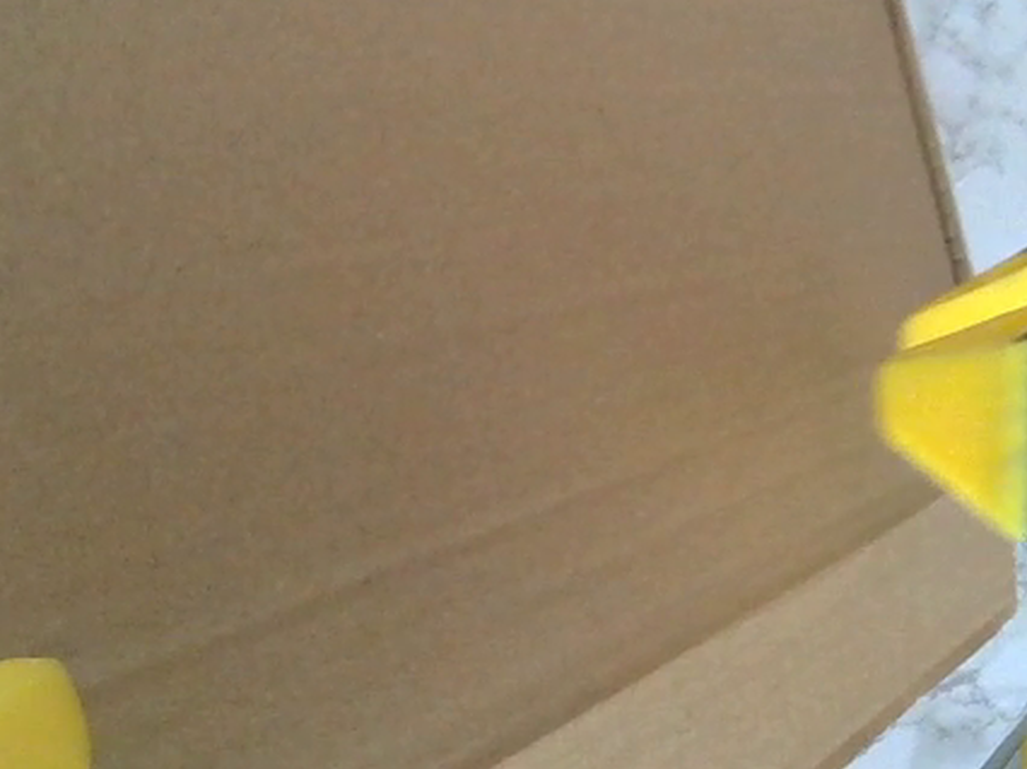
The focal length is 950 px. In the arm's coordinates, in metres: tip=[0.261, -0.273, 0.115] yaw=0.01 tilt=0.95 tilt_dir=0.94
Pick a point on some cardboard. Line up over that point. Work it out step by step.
Cardboard: at (348, 280)
Spot straight below the gripper: (326, 681)
Error right in the picture ≈ 0.000 m
Error up in the picture ≈ 0.060 m
Picture right, in the arm's axes = (cos(yaw), sin(yaw)) = (cos(0.01), sin(0.01)) = (1.000, 0.010)
Picture up, in the arm's axes = (-sin(yaw), cos(yaw)) = (-0.010, 1.000)
Move = error right × picture right + error up × picture up = 0.000 × (1.000, 0.010) + 0.060 × (-0.010, 1.000) = (-0.001, 0.060) m
New position = tip + move = (0.261, -0.273) + (-0.001, 0.060) = (0.260, -0.213) m
Distance to move = √((-0.001)² + 0.060²) = 0.060 m
Lined up to begin with (within 0.02 m)? 0.060 ≥ 0.02, so no
